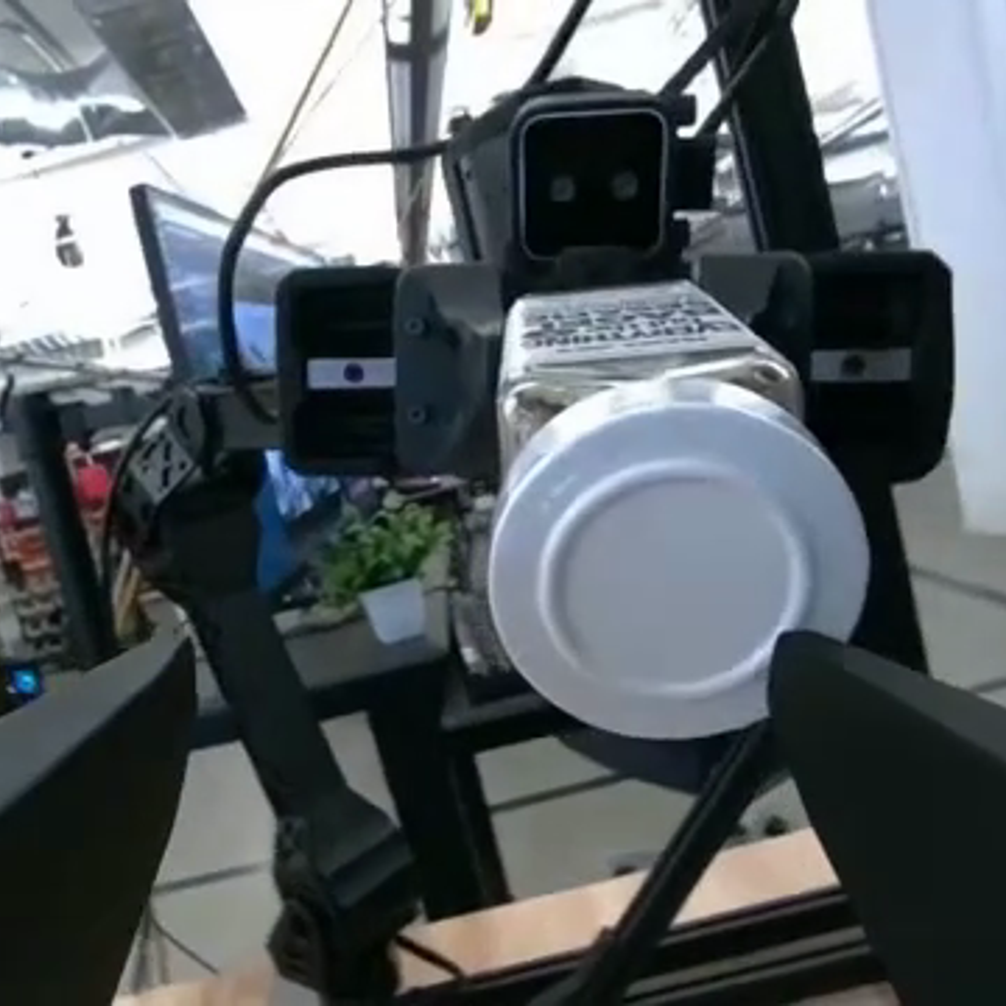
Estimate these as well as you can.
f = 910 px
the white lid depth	0.103 metres
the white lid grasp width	0.043 metres
